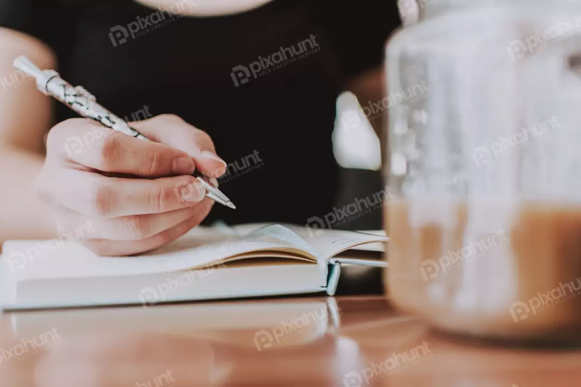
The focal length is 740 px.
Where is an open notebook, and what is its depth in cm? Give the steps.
Position in the image: (180, 268)
Edges: (0, 282), (386, 239)
Apparent size = √((386 - 0)² + (282 - 239)²) = 388 px
Real size ≈ 17.6 cm
Depth = focal length · real size / apparent size = 740 · 17.6 / 388 = 33.6 cm
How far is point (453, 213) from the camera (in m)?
0.252
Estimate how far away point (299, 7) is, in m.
0.554
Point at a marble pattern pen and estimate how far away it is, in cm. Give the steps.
Position in the image: (96, 112)
Edges: (15, 59), (235, 206)
Apparent size = √((235 - 15)² + (206 - 59)²) = 265 px
Real size ≈ 13.8 cm
Depth = focal length · real size / apparent size = 740 · 13.8 / 265 = 38.5 cm
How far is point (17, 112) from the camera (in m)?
0.459
